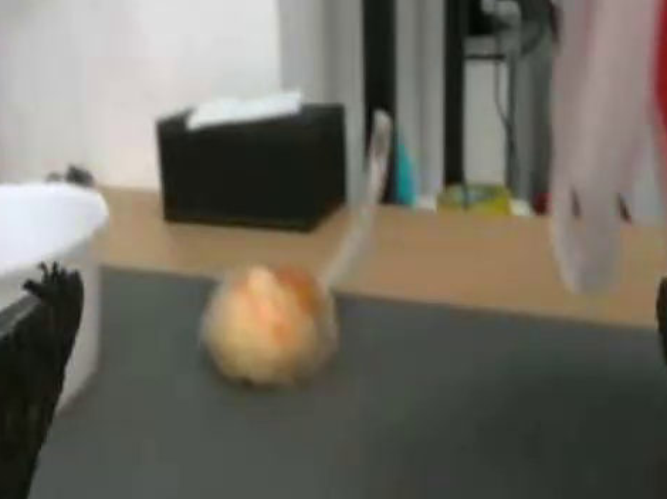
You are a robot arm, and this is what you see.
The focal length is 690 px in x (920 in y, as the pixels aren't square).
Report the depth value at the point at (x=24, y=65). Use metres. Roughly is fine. About 1.04m
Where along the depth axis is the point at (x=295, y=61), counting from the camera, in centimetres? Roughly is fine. About 94cm
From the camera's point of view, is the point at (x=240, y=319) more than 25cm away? Yes
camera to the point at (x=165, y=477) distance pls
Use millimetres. About 413mm
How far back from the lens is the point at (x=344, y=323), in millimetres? About 576mm
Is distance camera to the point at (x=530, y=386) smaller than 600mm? Yes
